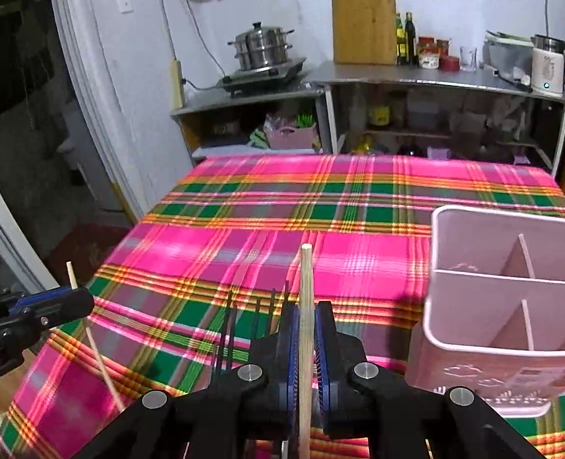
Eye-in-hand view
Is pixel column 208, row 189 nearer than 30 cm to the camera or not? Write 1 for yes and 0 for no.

0

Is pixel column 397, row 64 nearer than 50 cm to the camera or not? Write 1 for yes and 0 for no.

0

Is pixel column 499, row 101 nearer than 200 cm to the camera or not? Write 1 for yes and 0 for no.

1

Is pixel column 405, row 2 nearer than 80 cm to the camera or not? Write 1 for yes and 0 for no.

0

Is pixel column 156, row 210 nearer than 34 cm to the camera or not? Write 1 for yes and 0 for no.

0

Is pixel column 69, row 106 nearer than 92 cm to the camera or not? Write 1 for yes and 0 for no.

0

